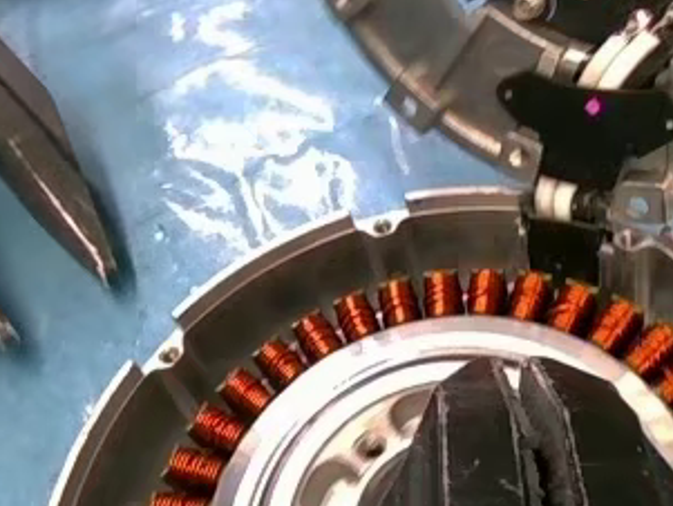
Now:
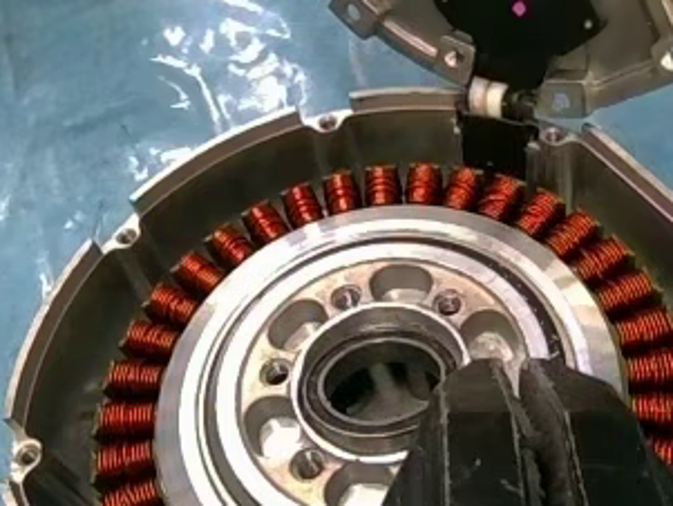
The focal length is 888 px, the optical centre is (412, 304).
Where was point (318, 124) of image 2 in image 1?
[372, 227]
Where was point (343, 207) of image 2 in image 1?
[400, 318]
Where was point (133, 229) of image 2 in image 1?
[176, 347]
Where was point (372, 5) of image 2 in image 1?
[431, 99]
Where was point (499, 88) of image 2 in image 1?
[569, 188]
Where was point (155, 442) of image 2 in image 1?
out of view
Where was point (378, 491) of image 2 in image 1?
out of view
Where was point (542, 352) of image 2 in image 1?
hidden
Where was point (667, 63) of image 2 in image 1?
out of view
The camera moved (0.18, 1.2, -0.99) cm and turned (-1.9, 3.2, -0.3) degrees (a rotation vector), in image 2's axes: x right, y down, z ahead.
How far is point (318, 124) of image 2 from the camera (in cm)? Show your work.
Match in image 1: (372, 227)
Lens distortion: small
Without the rotation = (372, 227) rotated by (1.9, -3.2, 0.3) degrees = (322, 197)
Disparity in y = 197 - 124 = 73 px
Pixels from centre = 197 - 304 = -107 px
Depth = (focal length * move down - pixels from centre * move ahead) / disparity = (888 * 1.2 - (-107) * (-0.99)) / 73 = (1065.6 - 105.93) / 73 = 959.67 / 73 = 13.1 cm
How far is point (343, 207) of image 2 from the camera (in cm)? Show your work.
Match in image 1: (400, 318)
Lens distortion: small
Without the rotation = (400, 318) rotated by (1.9, -3.2, 0.3) degrees = (350, 288)
Disparity in y = 288 - 207 = 81 px
Pixels from centre = 288 - 304 = -16 px
Depth = (focal length * move down - pixels from centre * move ahead) / disparity = (888 * 1.2 - (-16) * (-0.99)) / 81 = (1065.6 - 15.84) / 81 = 1049.76 / 81 = 13.0 cm
